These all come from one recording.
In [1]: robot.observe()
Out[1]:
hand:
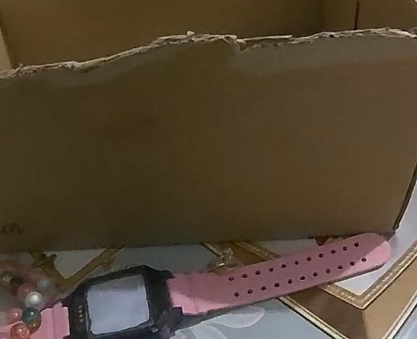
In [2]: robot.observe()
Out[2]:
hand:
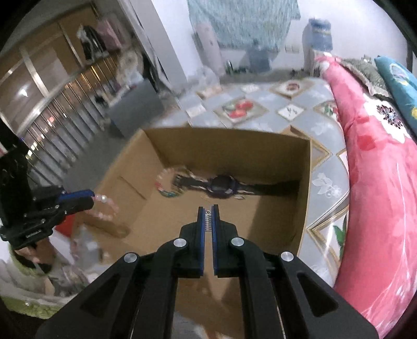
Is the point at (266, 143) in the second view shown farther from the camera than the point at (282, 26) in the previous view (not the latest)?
No.
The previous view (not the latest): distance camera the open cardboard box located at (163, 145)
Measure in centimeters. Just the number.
16.1
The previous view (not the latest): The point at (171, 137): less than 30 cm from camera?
Yes.
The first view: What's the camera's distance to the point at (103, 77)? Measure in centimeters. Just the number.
13.9
